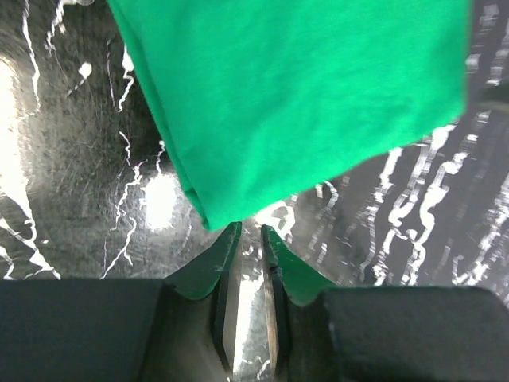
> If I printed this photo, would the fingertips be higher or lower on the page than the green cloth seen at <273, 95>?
Lower
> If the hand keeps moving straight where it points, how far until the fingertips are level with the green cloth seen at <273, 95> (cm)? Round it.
7 cm
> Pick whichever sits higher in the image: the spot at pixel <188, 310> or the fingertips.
The fingertips
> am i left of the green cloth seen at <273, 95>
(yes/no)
Yes
